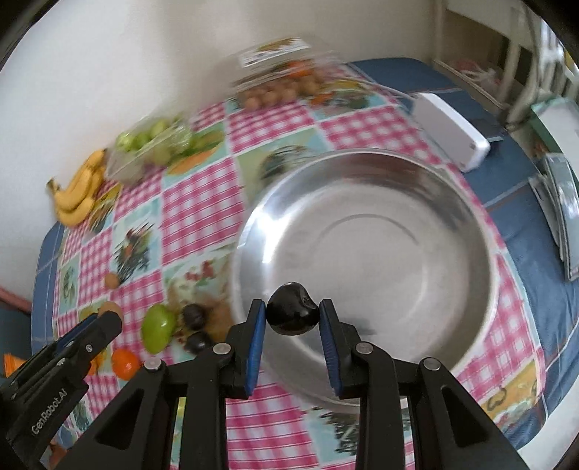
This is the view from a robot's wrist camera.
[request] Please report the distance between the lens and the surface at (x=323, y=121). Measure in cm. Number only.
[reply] 28.3
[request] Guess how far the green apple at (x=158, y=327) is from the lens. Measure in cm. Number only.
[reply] 18.3
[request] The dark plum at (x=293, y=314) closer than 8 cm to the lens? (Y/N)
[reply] N
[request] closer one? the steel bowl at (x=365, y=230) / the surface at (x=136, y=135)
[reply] steel bowl at (x=365, y=230)
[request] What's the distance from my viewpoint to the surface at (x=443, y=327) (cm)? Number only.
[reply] 15.1
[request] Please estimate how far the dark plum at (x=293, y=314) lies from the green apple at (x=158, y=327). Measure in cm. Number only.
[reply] 15.8
